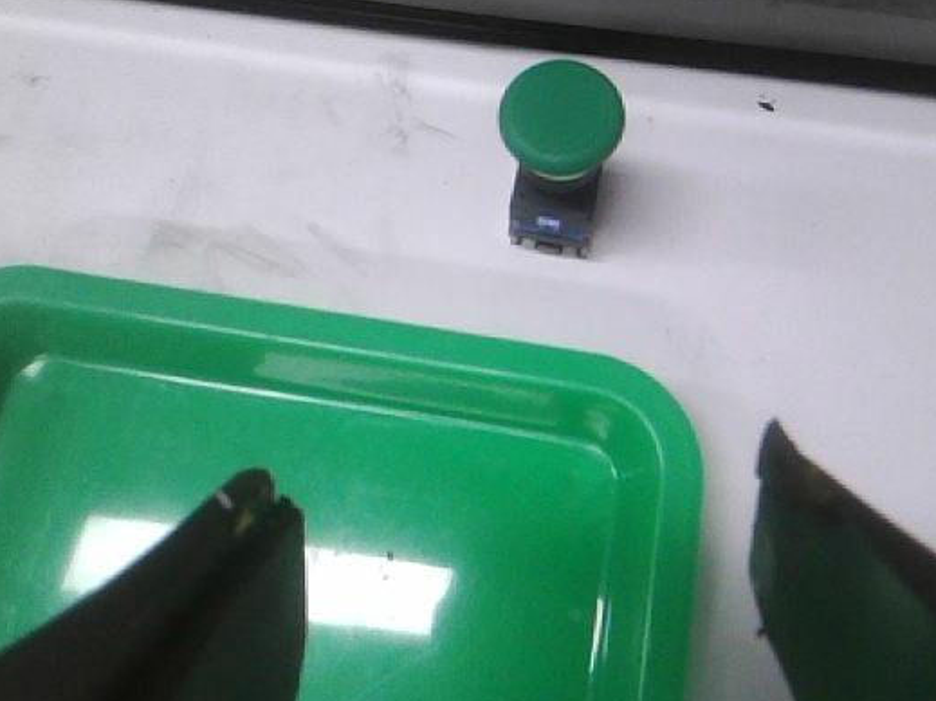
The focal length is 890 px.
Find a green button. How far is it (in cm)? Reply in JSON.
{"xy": [559, 112], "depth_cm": 26.3}
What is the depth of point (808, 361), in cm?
31.1
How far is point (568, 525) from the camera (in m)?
0.293
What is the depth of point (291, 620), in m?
0.110
